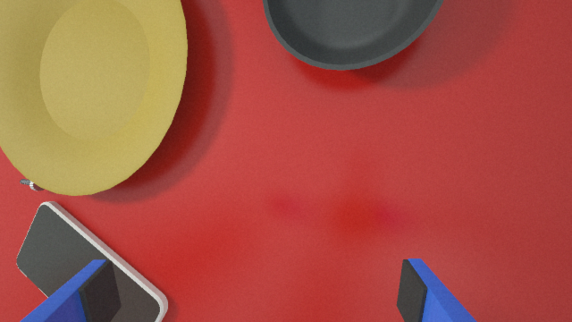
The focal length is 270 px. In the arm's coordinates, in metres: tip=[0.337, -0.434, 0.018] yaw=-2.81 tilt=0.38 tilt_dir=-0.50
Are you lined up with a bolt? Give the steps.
Bolt: pixel (32, 185)
Going straight down, the gripper lands at: (303, 227)
Offset right in the image: about -0.236 m
Offset up in the image: about 0.023 m
Image right, in the arm's axes = (cos(yaw), sin(yaw)) = (cos(-2.81), sin(-2.81)) = (-0.946, -0.326)
Image up, in the arm's axes = (-sin(yaw), cos(yaw)) = (0.326, -0.946)
Move = offset right * image right + offset up * image up = -0.236 * (-0.946, -0.326) + 0.023 * (0.326, -0.946) = (0.231, 0.055) m
Goal = tip + move = (0.337, -0.434) + (0.231, 0.055) = (0.568, -0.379) m
Distance to move = sqrt(0.231^2 + 0.055^2) = 0.237 m
Lined up (within 0.02 m)? 0.237 >= 0.02, so no
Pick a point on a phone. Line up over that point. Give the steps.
Phone: pixel (73, 249)
Going straight down, the gripper lands at: (303, 227)
Offset right in the image: about -0.194 m
Offset up in the image: about -0.030 m
Image right, in the arm's axes = (cos(yaw), sin(yaw)) = (cos(-2.81), sin(-2.81)) = (-0.946, -0.326)
Image up, in the arm's axes = (-sin(yaw), cos(yaw)) = (0.326, -0.946)
Move = offset right * image right + offset up * image up = -0.194 * (-0.946, -0.326) + (-0.030) * (0.326, -0.946) = (0.174, 0.092) m
Goal = tip + move = (0.337, -0.434) + (0.174, 0.092) = (0.511, -0.342) m
Distance to move = sqrt(0.174^2 + 0.092^2) = 0.197 m
Lined up before moving (within 0.02 m)? 0.197 >= 0.02, so no
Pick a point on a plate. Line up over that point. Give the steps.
Plate: pixel (88, 88)
Going straight down, the gripper lands at: (303, 227)
Offset right in the image: about -0.184 m
Offset up in the image: about 0.106 m
Image right, in the arm's axes = (cos(yaw), sin(yaw)) = (cos(-2.81), sin(-2.81)) = (-0.946, -0.326)
Image up, in the arm's axes = (-sin(yaw), cos(yaw)) = (0.326, -0.946)
Move = offset right * image right + offset up * image up = -0.184 * (-0.946, -0.326) + 0.106 * (0.326, -0.946) = (0.209, -0.040) m
Goal = tip + move = (0.337, -0.434) + (0.209, -0.040) = (0.546, -0.474) m
Distance to move = sqrt(0.209^2 + (-0.040)^2) = 0.213 m
Lined up before moving (within 0.02 m)? 0.213 >= 0.02, so no
